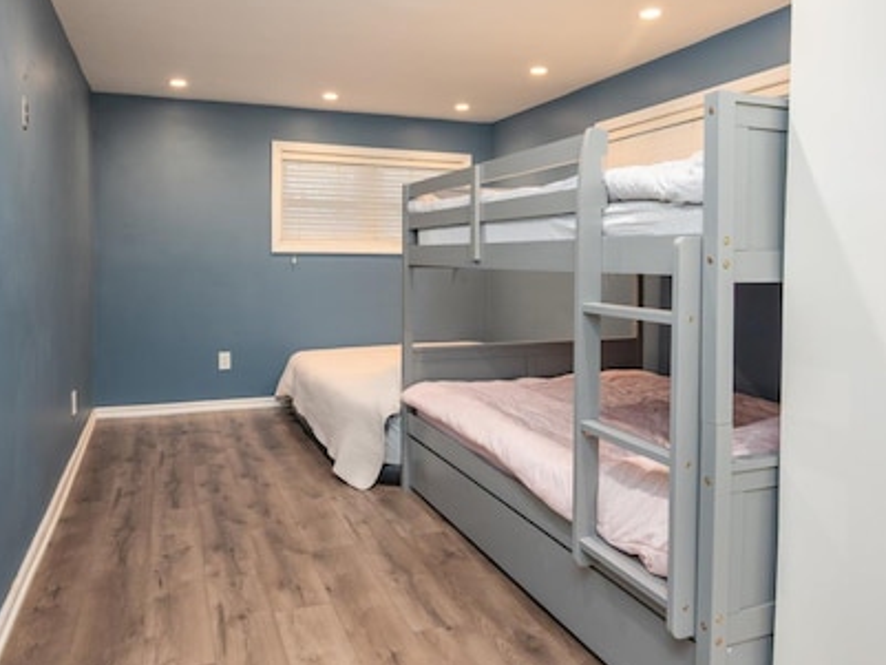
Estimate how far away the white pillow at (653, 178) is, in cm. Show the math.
Edge pixels: (604, 178), (703, 178)
True size ≈ 24.8 cm
Apparent size = 703 − 604 = 99 px
Focal length ≈ 650 px
Depth = focal length × true size ÷ apparent size = 650 × 24.8 ÷ 99 = 162.8 cm
